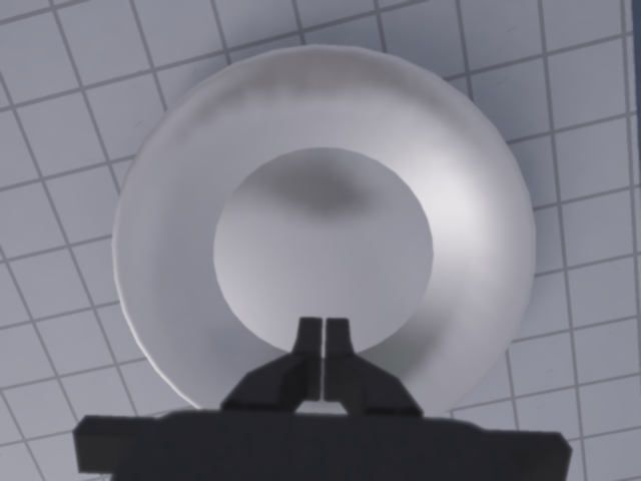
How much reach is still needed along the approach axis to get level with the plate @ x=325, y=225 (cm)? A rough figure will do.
10 centimetres

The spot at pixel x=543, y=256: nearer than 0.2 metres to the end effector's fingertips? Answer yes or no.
yes

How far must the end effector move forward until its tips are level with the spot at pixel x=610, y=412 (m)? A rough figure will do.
0.10 metres

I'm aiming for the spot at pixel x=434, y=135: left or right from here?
right

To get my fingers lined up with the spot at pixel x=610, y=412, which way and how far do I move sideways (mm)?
right: 169 millimetres

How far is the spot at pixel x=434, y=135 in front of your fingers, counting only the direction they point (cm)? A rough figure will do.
9 centimetres

